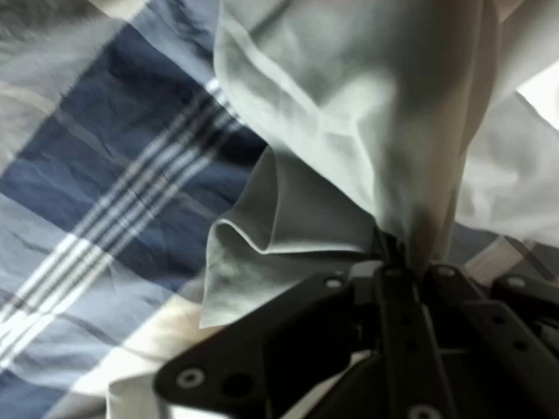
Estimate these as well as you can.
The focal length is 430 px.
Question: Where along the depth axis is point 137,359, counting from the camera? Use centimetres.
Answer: approx. 43.7 centimetres

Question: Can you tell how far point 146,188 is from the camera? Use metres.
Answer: approx. 0.341 metres

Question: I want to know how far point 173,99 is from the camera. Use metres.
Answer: approx. 0.307 metres

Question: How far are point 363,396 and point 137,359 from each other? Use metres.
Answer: approx. 0.404 metres

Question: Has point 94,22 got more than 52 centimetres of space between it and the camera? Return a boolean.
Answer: false

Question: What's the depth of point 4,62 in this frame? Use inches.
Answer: approx. 10.6 inches

